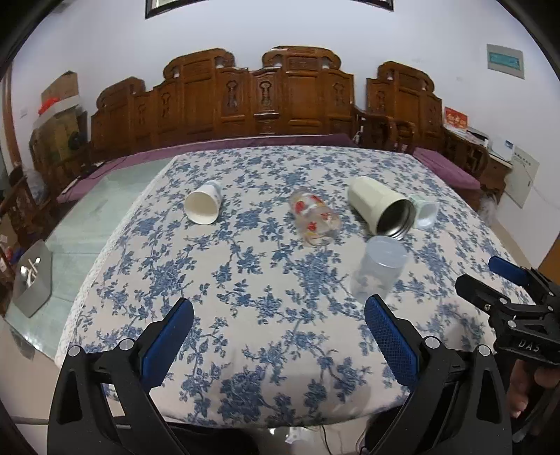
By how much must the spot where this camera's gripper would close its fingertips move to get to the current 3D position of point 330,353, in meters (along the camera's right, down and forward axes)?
(0.058, 0.099, 0.089)

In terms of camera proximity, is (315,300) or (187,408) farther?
(315,300)

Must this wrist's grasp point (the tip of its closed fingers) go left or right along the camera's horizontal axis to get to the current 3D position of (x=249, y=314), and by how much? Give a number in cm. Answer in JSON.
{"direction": "left", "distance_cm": 3.8}

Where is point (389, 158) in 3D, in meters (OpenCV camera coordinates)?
(0.419, -0.305, 0.710)

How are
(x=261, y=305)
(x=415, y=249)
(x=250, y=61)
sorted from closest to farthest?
1. (x=261, y=305)
2. (x=415, y=249)
3. (x=250, y=61)

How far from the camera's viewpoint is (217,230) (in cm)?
39.0

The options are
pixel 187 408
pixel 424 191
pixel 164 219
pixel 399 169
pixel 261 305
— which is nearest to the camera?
pixel 187 408

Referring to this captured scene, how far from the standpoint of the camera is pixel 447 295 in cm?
26.2

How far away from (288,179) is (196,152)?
1.415 ft

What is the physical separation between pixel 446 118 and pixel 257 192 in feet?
5.922

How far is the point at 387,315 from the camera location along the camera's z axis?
0.088 m

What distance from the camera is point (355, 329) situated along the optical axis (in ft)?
0.789

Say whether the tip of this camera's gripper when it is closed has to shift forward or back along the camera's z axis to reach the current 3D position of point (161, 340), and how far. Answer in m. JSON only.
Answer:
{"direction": "back", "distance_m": 0.059}

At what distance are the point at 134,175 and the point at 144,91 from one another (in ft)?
3.517

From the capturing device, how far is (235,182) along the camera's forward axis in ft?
1.748

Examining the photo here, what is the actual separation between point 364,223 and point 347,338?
0.241 meters

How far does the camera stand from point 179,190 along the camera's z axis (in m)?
0.520

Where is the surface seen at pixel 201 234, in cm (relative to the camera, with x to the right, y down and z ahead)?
(-14.6, -0.7, 38.3)

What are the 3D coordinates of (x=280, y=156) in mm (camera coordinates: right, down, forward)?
(3, -264, 668)

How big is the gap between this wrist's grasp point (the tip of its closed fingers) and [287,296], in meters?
0.159

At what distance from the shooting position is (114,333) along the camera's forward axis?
218mm

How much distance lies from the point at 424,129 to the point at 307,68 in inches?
38.82

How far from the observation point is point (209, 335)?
236 mm

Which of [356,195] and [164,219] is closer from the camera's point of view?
[356,195]

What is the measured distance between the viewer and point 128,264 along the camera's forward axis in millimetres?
319

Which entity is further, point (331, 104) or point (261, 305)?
point (331, 104)

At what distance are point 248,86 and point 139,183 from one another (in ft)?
3.323
